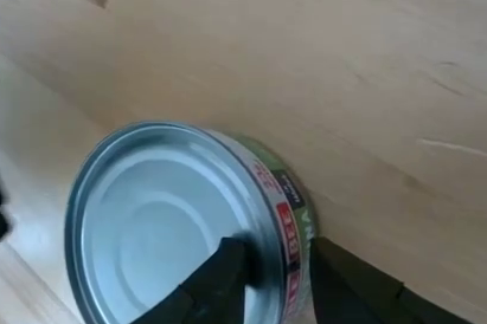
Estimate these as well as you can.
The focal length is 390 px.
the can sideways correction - left 2.9 cm
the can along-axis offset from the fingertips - 1.4 cm
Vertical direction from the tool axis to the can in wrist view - up
